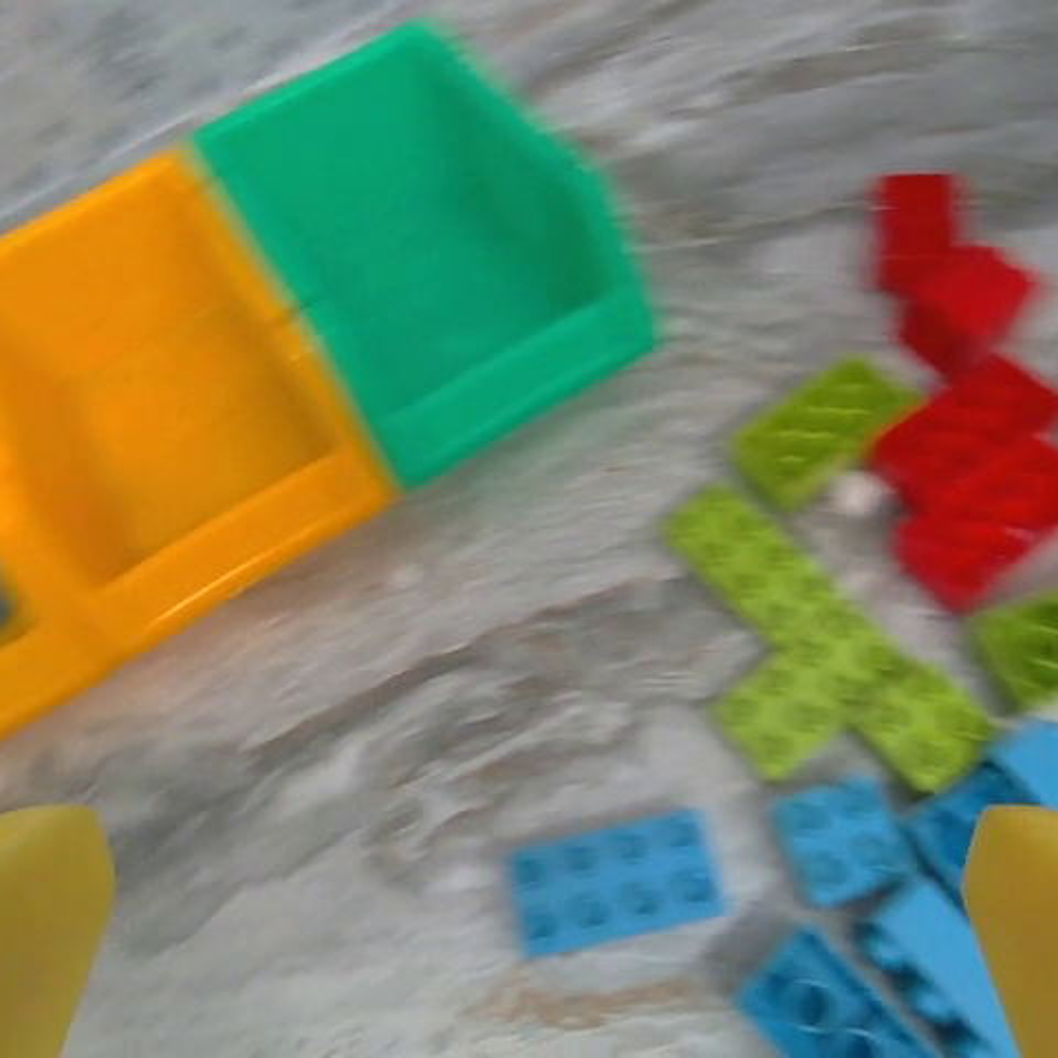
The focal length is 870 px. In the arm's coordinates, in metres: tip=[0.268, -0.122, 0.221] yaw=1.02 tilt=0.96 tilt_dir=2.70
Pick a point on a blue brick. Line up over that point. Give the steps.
Blue brick: at (631, 880)
Where the gripper would land: (643, 956)
Error right in the image ~ 0.000 m
Error up in the image ~ 0.020 m
Image right, in the arm's axes = (cos(yaw), sin(yaw)) = (cos(1.02), sin(1.02)) = (0.523, 0.852)
Image up, in the arm's axes = (-sin(yaw), cos(yaw)) = (-0.852, 0.523)
Move = error right * image right + error up * image up = 0.000 * (0.523, 0.852) + 0.020 * (-0.852, 0.523) = (-0.017, 0.010) m
Goal = tip + move = (0.268, -0.122) + (-0.017, 0.010) = (0.251, -0.112) m
Distance to move = sqrt((-0.017)**2 + 0.010**2) = 0.01972 m
Lined up already (within 0.02 m)? 0.01972 < 0.02, so yes
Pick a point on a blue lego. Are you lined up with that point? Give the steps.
Blue lego: at (847, 849)
Where the gripper would land: (643, 956)
Error right in the image ~ 0.065 m
Error up in the image ~ 0.027 m
Image right, in the arm's axes = (cos(yaw), sin(yaw)) = (cos(1.02), sin(1.02)) = (0.523, 0.852)
Image up, in the arm's axes = (-sin(yaw), cos(yaw)) = (-0.852, 0.523)
Move = error right * image right + error up * image up = 0.065 * (0.523, 0.852) + 0.027 * (-0.852, 0.523) = (0.011, 0.070) m
Goal = tip + move = (0.268, -0.122) + (0.011, 0.070) = (0.279, -0.052) m
Distance to move = sqrt(0.011**2 + 0.070**2) = 0.071 m
Lined up (within 0.02 m)? 0.071 >= 0.02, so no
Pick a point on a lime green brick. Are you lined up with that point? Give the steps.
Lime green brick: at (823, 428)
Where the gripper would land: (643, 956)
Error right in the image ~ 0.081 m
Error up in the image ~ 0.176 m
Image right, in the arm's axes = (cos(yaw), sin(yaw)) = (cos(1.02), sin(1.02)) = (0.523, 0.852)
Image up, in the arm's axes = (-sin(yaw), cos(yaw)) = (-0.852, 0.523)
Move = error right * image right + error up * image up = 0.081 * (0.523, 0.852) + 0.176 * (-0.852, 0.523) = (-0.108, 0.161) m
Goal = tip + move = (0.268, -0.122) + (-0.108, 0.161) = (0.160, 0.039) m
Distance to move = sqrt((-0.108)**2 + 0.161**2) = 0.194 m
Lined up (within 0.02 m)? 0.194 >= 0.02, so no
